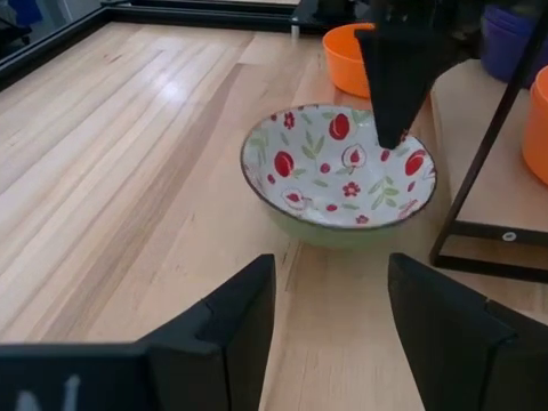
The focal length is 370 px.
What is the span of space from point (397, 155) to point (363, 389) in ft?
0.546

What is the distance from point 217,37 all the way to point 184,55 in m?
0.074

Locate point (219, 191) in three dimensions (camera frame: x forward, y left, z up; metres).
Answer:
(0.312, 0.044, 0.012)

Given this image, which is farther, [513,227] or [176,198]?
[176,198]

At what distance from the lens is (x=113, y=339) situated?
222mm

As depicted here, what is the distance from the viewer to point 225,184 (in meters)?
0.317

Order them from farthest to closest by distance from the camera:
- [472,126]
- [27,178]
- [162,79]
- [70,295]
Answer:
[162,79] > [27,178] > [472,126] > [70,295]

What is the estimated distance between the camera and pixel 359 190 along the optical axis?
287 millimetres

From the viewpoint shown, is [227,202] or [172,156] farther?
[172,156]

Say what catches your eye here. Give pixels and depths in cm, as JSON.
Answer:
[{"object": "black-framed raised board", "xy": [526, 233], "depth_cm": 20.9}, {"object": "table", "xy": [304, 291], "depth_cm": 23.9}]

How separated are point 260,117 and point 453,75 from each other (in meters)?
0.199

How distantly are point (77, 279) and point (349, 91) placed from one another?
326mm

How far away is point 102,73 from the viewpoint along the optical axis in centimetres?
48.1

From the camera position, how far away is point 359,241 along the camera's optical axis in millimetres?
220

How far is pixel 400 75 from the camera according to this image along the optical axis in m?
0.220

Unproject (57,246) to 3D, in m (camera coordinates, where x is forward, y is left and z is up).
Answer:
(0.277, 0.155, -0.029)

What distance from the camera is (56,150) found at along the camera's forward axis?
0.364 m

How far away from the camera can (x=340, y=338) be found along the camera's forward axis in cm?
21.5
